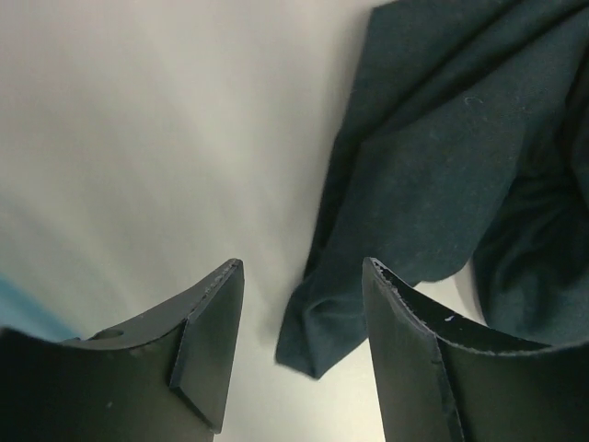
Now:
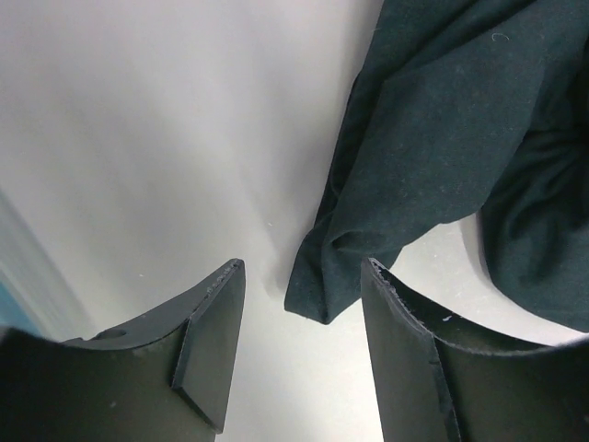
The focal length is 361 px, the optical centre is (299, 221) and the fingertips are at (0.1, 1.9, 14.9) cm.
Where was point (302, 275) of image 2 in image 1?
[291, 330]
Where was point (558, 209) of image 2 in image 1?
[547, 263]
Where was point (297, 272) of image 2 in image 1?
[286, 326]
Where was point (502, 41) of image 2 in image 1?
[475, 105]
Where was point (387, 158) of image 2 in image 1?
[363, 226]
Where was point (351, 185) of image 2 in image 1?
[330, 251]
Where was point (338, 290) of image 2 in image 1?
[323, 350]
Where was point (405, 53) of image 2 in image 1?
[383, 112]
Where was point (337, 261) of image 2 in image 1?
[321, 323]
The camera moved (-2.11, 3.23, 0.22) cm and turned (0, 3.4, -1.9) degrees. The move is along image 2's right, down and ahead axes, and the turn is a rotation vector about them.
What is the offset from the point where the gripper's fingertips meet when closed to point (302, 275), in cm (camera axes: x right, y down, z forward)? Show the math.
Match in image 1: (291, 330)
Lens distortion: small
With the camera's turn undone = (291, 330) rotated by (0, -3.4, 1.9) degrees = (266, 330)
Parallax in y = 330 - 275 = 55 px
Pixels from centre = 330 - 221 = 109 px
Depth = (focal length × move down - pixels from centre × move ahead) / parallax = (361 × 3.23 - 109 × 0.22) / 55 = (1166.03 - 23.98) / 55 = 1142.05 / 55 = 20.8 cm
Right of the camera = (x - centre x) × depth / focal length = (302 - 299) × 20.8 / 361 = 0.2 cm
Down from the camera = (y - centre y) × depth / focal length = (275 - 221) × 20.8 / 361 = 3.1 cm
Offset = (right, down, depth) - fingertips = (0.2, 3.1, 20.8) - (0.1, 1.9, 14.9) = (0.1, 1.2, 5.9) cm
Is that point where the fingertips would close? no
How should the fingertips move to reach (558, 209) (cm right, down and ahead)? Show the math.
Match in image 1: (547, 263)
Lens distortion: small
With the camera's turn undone = (547, 263) rotated by (0, -3.4, 1.9) degrees = (515, 269)
Parallax in y = 269 - 209 = 60 px
Pixels from centre = 269 - 221 = 48 px
Depth = (focal length × move down - pixels from centre × move ahead) / parallax = (361 × 3.23 - 48 × 0.22) / 60 = (1166.03 - 10.56) / 60 = 1155.47 / 60 = 19.3 cm
Right of the camera ≈ 14.1 cm
Down from the camera ≈ -0.7 cm
Offset = (right, down, depth) - fingertips = (14.1, -0.7, 19.3) - (0.1, 1.9, 14.9) = (14.0, -2.6, 4.4) cm
Is that point where the fingertips would close? no
